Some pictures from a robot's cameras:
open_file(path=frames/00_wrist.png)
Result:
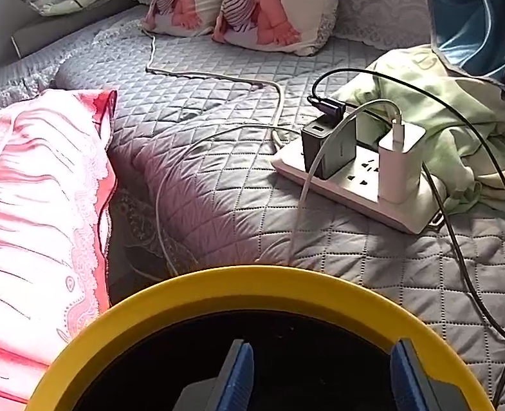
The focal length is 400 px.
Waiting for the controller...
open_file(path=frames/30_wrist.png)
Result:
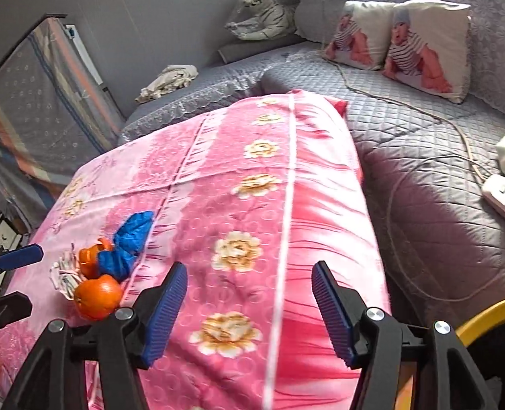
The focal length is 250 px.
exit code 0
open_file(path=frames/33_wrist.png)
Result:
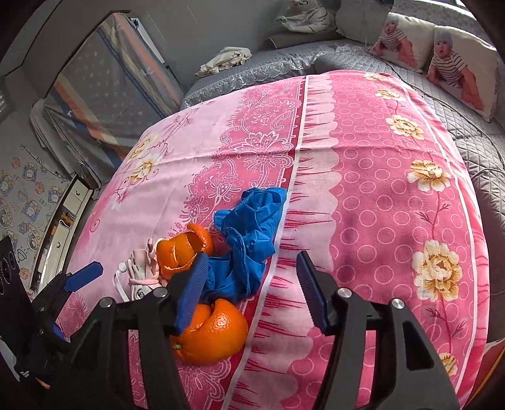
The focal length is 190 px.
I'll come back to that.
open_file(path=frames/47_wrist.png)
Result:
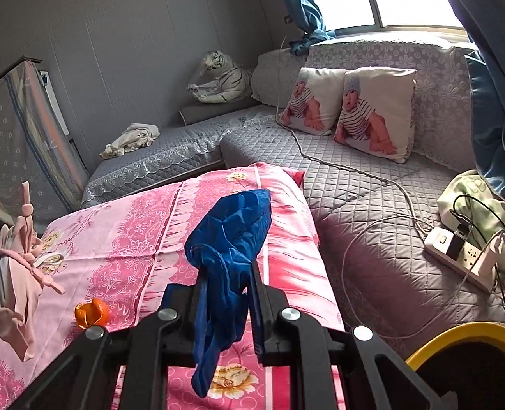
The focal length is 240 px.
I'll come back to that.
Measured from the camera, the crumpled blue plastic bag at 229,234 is 0.12 m away.
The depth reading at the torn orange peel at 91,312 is 0.26 m.
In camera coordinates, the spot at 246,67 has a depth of 2.14 m.
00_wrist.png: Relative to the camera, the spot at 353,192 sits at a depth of 0.39 m.
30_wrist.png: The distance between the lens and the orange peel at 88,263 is 0.27 m.
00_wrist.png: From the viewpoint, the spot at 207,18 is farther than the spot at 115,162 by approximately 0.42 m.
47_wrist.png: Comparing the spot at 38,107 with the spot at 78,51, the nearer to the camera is the spot at 38,107.
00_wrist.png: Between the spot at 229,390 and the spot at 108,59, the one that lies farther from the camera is the spot at 108,59.
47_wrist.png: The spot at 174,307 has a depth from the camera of 0.08 m.
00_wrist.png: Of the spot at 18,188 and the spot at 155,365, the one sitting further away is the spot at 18,188.
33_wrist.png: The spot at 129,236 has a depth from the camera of 0.24 m.
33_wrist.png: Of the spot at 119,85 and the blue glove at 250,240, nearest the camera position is the blue glove at 250,240.
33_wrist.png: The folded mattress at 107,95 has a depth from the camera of 1.28 m.
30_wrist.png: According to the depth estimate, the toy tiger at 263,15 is 1.60 m from the camera.
